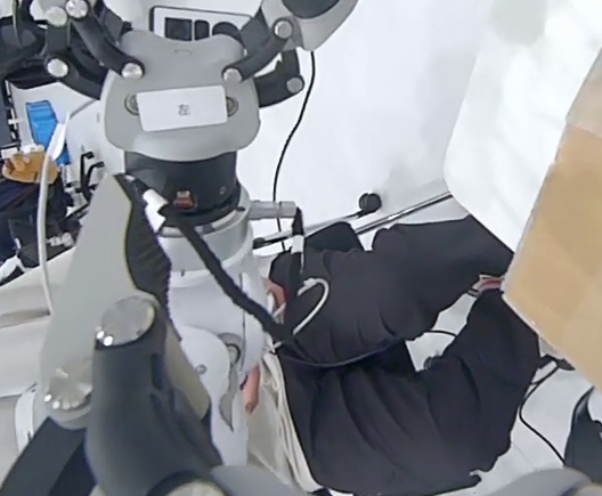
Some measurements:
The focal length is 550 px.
<question>Is the distance from the camera to point (406,464) smaller than the distance from the camera to point (563,112)?</question>
<answer>No</answer>
<question>From this vantage point, how far off is point (312,473), in inches?</question>
<answer>Approx. 36.6 inches</answer>
<question>Is point (488,201) or point (324,217) the nearer one?</question>
<answer>Point (488,201)</answer>
<question>If you measured straight from point (437,29) to point (327,176) with a ruler, what would you get, in inches?</question>
<answer>Approx. 28.2 inches</answer>
<question>Quick one: point (327,176) nearer the lens than point (437,29)?</question>
<answer>No</answer>
<question>distance from point (312,473) to point (406,464), in inches?</question>
<answer>Approx. 6.9 inches</answer>
